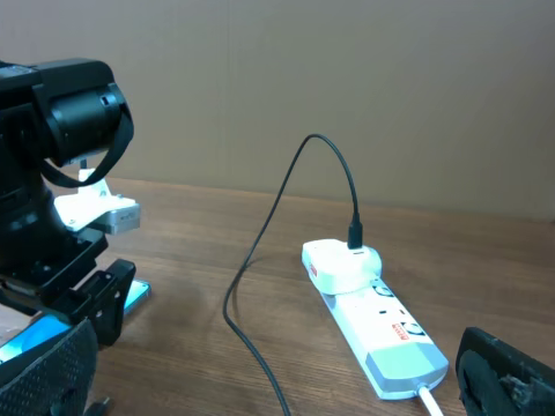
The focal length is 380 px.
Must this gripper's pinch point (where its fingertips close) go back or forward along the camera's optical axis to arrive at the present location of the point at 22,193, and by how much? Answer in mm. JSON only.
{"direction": "forward", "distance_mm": 153}

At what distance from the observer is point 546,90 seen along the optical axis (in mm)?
503

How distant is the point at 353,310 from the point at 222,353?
124mm

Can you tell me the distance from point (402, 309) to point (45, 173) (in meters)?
0.317

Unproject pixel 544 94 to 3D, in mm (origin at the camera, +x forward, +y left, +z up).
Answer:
(505, -363, 155)

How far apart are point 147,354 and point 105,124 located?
0.197 m

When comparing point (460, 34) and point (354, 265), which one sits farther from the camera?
point (460, 34)

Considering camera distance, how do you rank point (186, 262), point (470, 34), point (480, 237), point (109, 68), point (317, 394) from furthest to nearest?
1. point (480, 237)
2. point (470, 34)
3. point (186, 262)
4. point (317, 394)
5. point (109, 68)

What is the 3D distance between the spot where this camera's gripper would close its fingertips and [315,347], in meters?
0.262

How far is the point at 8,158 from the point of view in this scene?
236 mm

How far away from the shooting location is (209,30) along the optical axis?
1.846 feet

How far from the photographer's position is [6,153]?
9.23 inches

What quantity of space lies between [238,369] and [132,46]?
20.73 inches

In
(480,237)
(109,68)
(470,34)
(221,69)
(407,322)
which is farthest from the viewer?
(221,69)

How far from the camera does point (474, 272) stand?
451 millimetres

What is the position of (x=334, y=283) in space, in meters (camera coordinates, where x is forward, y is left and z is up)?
(0.365, -0.056, -0.074)

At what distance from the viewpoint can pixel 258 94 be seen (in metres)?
0.589

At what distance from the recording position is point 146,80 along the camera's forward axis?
2.032ft

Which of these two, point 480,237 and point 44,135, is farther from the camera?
point 480,237

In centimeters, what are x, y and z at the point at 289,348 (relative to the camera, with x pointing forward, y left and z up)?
(33.7, -1.1, -12.6)

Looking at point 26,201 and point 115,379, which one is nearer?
point 26,201

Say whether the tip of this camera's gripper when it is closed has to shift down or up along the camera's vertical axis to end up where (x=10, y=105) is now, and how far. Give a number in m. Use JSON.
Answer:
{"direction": "up", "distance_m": 0.099}

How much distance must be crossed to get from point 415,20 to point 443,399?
0.456 metres

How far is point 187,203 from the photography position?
607 mm

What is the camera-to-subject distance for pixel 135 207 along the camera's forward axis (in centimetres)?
35.4

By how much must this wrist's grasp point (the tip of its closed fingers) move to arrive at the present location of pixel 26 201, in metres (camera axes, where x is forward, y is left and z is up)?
(0.156, 0.169, 0.039)

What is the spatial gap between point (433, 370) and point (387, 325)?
0.170 ft
